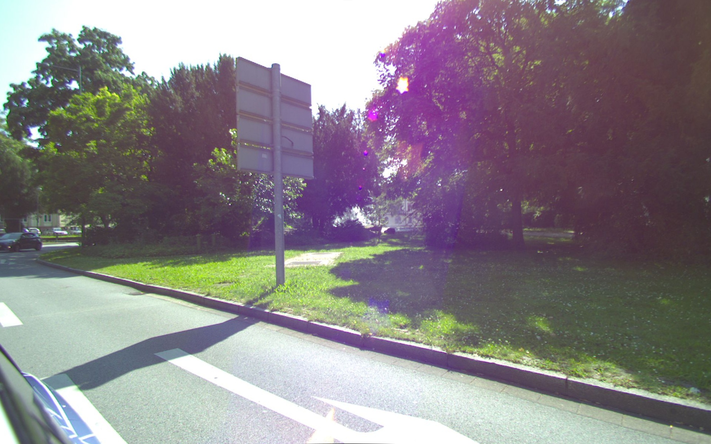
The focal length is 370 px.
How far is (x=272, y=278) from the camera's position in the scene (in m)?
9.52

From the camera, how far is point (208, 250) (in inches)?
698

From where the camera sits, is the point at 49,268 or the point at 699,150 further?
the point at 49,268

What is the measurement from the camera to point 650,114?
27.7ft

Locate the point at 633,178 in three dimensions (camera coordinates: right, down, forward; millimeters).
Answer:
(6771, -984, 8811)

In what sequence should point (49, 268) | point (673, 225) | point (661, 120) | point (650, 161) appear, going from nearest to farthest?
point (650, 161) → point (661, 120) → point (673, 225) → point (49, 268)

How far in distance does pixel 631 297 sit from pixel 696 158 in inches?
196

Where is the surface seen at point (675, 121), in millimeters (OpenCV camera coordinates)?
(8137, -2397, 9227)

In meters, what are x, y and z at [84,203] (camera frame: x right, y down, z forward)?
(-15.80, -1.02, 22.04)

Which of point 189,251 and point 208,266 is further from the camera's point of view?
point 189,251

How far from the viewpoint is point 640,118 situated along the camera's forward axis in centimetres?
990

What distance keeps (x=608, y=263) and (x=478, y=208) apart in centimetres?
915

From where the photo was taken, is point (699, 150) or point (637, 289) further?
point (699, 150)

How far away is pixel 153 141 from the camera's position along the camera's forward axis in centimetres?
2089

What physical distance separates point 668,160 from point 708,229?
2818 mm

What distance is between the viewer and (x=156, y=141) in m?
21.0

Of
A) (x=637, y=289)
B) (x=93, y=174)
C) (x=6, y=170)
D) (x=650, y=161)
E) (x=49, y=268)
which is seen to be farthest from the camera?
(x=6, y=170)

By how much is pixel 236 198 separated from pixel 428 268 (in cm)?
1378

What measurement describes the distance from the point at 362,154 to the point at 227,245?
1211cm

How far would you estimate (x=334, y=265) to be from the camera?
422 inches

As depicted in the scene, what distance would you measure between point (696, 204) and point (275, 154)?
36.6ft

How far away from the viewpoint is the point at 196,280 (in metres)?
9.63

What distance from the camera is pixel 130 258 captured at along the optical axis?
17.0 meters
